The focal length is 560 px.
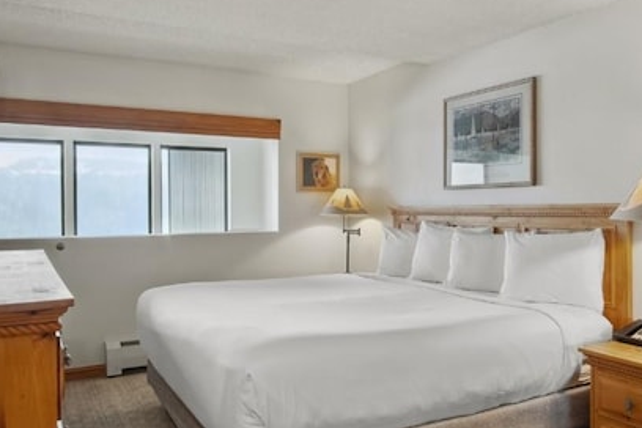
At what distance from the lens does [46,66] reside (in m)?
4.36

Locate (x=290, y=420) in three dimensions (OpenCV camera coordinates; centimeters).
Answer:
(-11, 75, 202)

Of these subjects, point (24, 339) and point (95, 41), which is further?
point (95, 41)

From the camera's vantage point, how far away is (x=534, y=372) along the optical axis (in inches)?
104

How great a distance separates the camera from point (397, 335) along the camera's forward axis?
240cm

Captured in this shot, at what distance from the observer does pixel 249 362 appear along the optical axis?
207 cm

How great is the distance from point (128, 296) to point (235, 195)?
1438 millimetres

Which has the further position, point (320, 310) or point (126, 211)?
point (126, 211)

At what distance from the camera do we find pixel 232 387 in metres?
2.04

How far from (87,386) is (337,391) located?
9.40ft

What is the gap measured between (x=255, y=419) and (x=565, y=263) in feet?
6.69

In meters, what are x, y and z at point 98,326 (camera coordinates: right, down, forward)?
(-1.83, 0.92, 4.57)

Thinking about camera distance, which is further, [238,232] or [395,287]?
[238,232]

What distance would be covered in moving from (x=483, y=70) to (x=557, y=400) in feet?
7.86

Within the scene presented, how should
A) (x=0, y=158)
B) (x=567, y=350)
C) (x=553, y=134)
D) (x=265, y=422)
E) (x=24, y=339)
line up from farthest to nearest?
1. (x=0, y=158)
2. (x=553, y=134)
3. (x=567, y=350)
4. (x=265, y=422)
5. (x=24, y=339)

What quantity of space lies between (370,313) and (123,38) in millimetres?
2776

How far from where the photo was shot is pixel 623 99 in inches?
124

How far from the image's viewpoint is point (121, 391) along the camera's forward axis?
411 cm

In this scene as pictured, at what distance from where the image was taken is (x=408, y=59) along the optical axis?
14.6ft

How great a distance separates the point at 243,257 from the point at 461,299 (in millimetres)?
2435

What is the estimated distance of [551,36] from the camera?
3.57 meters

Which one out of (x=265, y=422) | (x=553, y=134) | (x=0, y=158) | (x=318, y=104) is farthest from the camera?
(x=318, y=104)

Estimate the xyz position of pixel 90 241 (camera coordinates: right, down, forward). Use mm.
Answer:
(-1888, 226, 4556)
